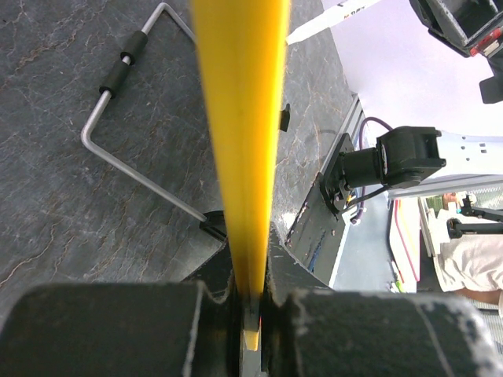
**Question:** Do you know how far the fingertips are from the yellow strip at column 240, row 33 (cm)? Answer in a sentence.
**Answer:** From the end effector fingertips to the yellow strip at column 240, row 33 it is 12.0cm.

